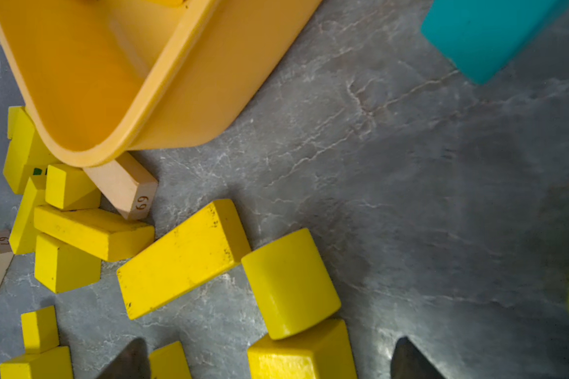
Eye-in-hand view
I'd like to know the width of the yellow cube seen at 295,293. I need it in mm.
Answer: 28
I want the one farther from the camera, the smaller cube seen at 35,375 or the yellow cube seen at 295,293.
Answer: smaller cube
